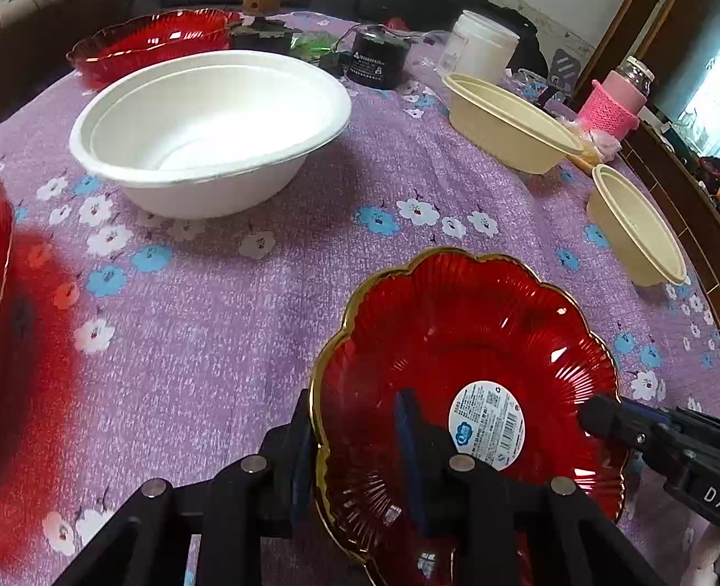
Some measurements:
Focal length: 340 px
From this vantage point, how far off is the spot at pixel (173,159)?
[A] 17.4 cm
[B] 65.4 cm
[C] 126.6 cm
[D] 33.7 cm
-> A
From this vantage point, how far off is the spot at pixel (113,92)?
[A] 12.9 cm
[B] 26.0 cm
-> A
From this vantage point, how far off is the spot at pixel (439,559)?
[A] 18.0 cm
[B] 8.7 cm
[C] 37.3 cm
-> B
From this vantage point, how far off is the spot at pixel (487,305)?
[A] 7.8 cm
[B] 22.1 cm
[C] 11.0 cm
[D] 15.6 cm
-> D
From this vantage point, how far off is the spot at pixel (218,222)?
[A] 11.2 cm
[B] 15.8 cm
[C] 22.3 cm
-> B
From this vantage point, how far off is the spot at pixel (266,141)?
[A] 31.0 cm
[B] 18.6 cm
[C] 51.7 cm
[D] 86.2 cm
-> B
